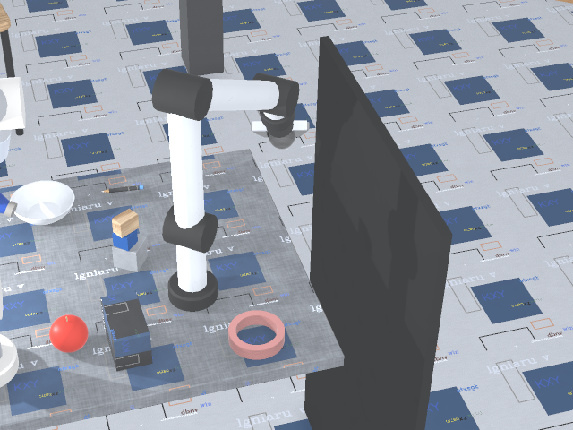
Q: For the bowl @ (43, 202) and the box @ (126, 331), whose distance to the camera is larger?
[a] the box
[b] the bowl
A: b
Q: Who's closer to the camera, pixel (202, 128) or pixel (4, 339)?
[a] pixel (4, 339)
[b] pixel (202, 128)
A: a
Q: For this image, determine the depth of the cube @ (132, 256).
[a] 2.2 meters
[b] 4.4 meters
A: a
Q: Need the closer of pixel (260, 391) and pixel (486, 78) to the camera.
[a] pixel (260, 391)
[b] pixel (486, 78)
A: a
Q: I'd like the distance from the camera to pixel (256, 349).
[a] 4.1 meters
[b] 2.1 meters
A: b
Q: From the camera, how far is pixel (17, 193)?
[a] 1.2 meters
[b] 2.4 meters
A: b
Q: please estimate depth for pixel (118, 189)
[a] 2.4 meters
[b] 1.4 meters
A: a
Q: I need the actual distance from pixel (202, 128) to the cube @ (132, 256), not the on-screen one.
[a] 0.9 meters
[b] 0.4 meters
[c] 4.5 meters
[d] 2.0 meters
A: d
